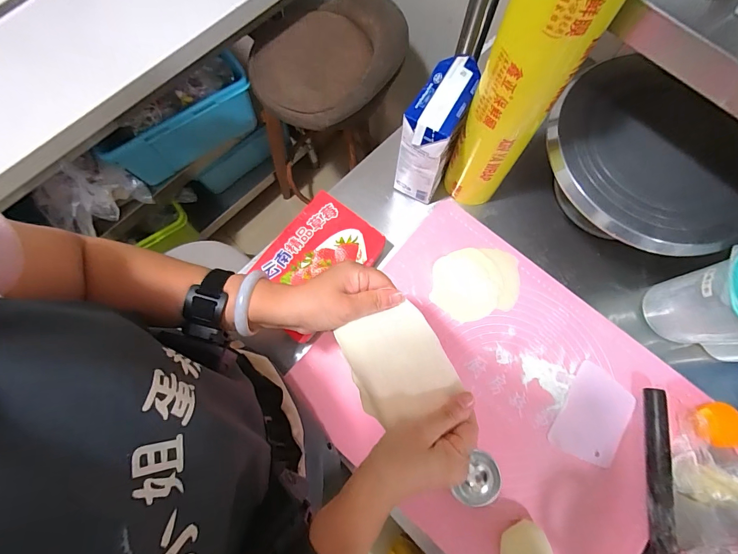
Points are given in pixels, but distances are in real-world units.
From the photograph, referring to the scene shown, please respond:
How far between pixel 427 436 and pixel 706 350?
0.52 m

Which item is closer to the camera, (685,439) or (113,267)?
(113,267)

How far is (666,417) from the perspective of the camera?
1.639 feet

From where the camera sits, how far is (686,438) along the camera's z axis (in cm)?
49.9

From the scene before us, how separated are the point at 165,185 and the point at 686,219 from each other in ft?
3.74

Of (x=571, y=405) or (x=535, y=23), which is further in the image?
(x=571, y=405)

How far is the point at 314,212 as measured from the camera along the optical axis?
0.55 meters

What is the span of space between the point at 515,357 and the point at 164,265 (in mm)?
466

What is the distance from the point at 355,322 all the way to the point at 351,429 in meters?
0.25

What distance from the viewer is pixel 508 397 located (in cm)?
51.6

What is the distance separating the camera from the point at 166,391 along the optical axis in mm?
246

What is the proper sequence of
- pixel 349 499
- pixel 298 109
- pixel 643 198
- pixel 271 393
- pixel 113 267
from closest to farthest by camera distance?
1. pixel 349 499
2. pixel 113 267
3. pixel 271 393
4. pixel 643 198
5. pixel 298 109

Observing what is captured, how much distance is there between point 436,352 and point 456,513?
28.8cm

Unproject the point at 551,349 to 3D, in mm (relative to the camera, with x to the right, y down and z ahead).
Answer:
(270, 107, 538)

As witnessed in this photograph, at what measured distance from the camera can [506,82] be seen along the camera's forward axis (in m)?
0.36

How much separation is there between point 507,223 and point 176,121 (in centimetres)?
77.0

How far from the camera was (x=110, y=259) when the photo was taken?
33.4cm

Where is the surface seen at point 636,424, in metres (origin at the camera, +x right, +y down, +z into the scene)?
(0.374, 0.207, 0.508)

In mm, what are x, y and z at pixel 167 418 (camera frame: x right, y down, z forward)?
(-133, 93, 242)

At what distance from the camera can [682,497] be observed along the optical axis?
496mm

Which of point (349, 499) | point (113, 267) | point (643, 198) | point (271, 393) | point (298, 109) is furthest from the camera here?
point (298, 109)

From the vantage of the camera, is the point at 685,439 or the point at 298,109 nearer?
the point at 685,439

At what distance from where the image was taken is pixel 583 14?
281mm
